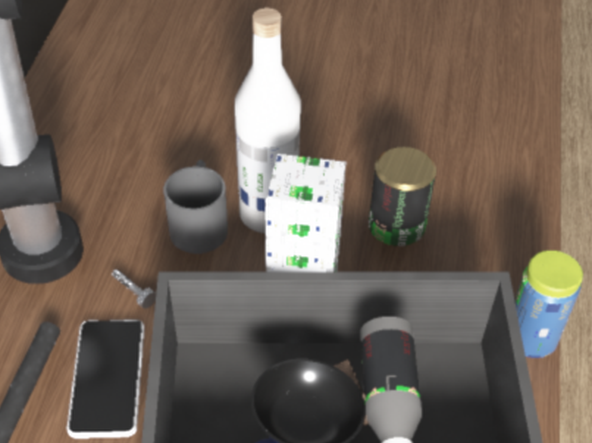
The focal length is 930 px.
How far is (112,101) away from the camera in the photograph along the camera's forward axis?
1.369 m

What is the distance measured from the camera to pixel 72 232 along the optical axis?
3.771 feet

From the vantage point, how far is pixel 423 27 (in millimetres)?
1502

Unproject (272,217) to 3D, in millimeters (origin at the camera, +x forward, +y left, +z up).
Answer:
(967, 25, 4)

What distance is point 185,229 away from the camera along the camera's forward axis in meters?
1.144

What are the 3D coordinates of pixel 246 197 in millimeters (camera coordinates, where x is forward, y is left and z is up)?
(1169, 63, 30)

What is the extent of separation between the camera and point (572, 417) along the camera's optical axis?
1.809 metres

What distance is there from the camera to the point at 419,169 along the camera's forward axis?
44.38 inches

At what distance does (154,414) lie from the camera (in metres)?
0.879

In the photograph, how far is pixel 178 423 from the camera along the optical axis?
39.57 inches
